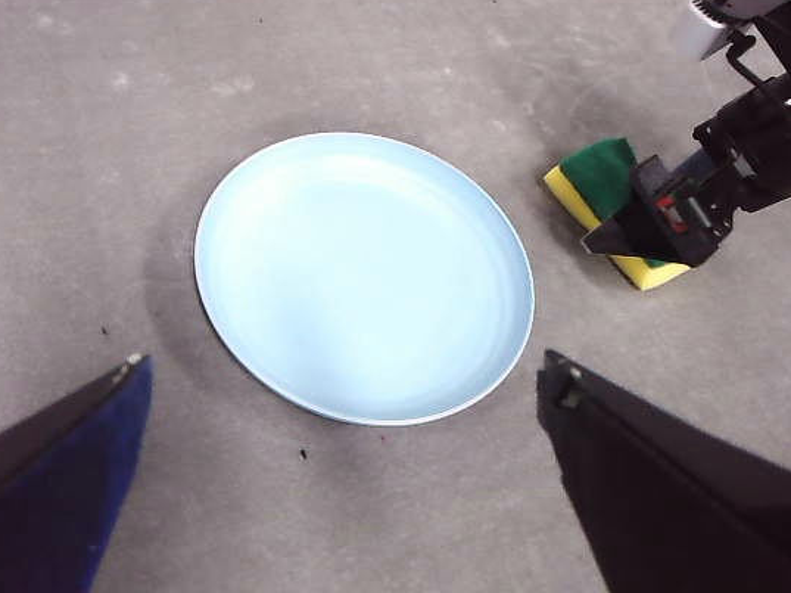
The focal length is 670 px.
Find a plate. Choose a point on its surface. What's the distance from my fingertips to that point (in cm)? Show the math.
Where the fingertips would meet: pixel (345, 375), depth: about 13.3 cm
Plate: pixel (364, 272), depth: about 41.0 cm
Ahead = object depth - fingertip depth = 41.0 - 13.3 = 27.7 cm
Right of the fingertips: about 1.1 cm
Down from the fingertips: about -0.7 cm
Total distance = sqrt(ahead^2 + right^2 + down^2) = sqrt(27.7^2 + 1.1^2 + (-0.7)^2) = 27.7 cm
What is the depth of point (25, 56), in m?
0.47
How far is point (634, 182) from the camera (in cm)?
41.0
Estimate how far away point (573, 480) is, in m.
0.12
